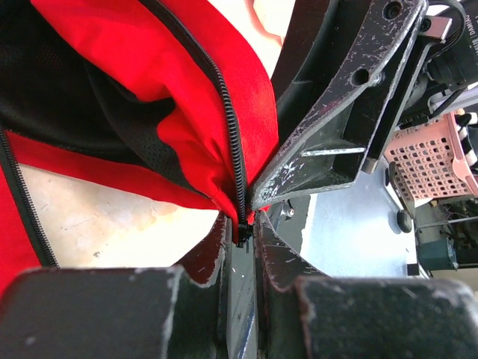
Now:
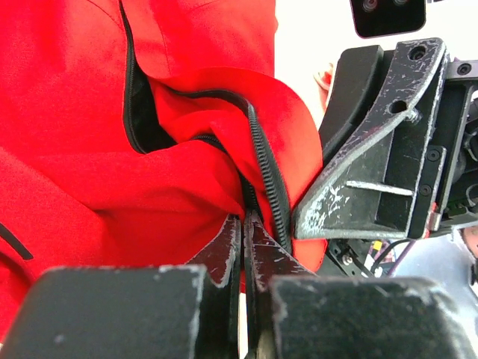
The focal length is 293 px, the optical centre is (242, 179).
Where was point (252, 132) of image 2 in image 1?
moved
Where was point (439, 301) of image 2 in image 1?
on the gripper
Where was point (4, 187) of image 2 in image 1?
out of view
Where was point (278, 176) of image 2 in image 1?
moved
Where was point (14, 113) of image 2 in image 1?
out of view
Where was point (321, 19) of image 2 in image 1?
out of view
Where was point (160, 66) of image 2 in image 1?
out of view
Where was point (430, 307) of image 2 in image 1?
on the gripper
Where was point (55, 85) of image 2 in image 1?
out of view
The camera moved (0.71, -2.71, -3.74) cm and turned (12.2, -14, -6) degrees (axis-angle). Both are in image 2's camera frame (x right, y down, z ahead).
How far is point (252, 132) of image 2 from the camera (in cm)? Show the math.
Match in image 1: it moved, so can't triangulate
Depth by eye ~ 11.7 cm
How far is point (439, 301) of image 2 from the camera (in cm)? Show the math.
Match in image 1: it moves with the camera, so can't triangulate
Depth by eye ~ 3.2 cm
